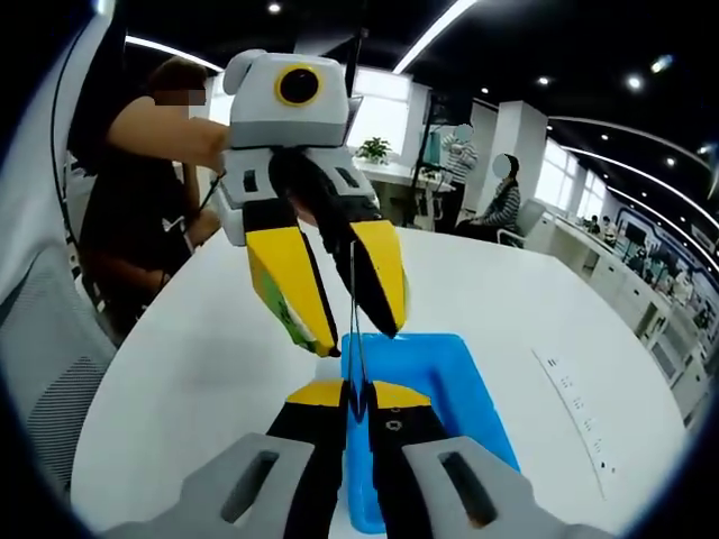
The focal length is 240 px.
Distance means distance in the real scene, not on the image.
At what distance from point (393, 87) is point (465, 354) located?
4.504 m

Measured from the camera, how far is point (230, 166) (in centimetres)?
10.6

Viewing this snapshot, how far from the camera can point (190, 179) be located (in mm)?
597

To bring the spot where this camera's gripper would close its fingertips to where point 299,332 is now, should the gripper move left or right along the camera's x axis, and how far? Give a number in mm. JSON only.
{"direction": "left", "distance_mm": 24}

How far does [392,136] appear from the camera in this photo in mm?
3642

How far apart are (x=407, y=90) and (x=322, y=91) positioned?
14.712 ft

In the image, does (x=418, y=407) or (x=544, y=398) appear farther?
(x=544, y=398)

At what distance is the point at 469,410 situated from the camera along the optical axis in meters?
0.173

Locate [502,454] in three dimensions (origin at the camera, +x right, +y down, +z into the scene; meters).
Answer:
(0.108, 0.137, 0.116)

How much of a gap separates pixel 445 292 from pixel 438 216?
76.25 inches

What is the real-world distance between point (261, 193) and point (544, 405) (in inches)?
13.98

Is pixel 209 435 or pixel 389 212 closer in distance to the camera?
pixel 209 435

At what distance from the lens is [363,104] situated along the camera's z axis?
3.345 metres

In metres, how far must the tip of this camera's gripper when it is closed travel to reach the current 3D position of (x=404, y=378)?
0.121

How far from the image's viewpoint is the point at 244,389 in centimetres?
18.7

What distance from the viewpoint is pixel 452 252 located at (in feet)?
1.824

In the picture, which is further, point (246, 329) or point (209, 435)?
point (246, 329)

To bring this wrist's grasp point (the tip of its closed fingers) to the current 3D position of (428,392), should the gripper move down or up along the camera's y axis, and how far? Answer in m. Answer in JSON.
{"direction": "down", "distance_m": 0.061}

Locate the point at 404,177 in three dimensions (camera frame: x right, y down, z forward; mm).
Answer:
(373, -822, 1886)

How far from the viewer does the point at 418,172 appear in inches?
64.15

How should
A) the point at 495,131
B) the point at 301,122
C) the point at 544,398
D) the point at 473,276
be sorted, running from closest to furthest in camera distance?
the point at 301,122, the point at 544,398, the point at 473,276, the point at 495,131

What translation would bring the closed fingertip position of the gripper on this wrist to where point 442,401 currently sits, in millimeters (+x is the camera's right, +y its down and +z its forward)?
(78, 68, 80)

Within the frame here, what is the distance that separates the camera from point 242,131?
111 millimetres

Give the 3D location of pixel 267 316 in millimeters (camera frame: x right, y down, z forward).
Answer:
(-118, 53, 280)

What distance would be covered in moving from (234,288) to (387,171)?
2053 mm

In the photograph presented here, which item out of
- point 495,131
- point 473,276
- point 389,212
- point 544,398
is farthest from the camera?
point 495,131

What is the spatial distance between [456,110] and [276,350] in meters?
1.785
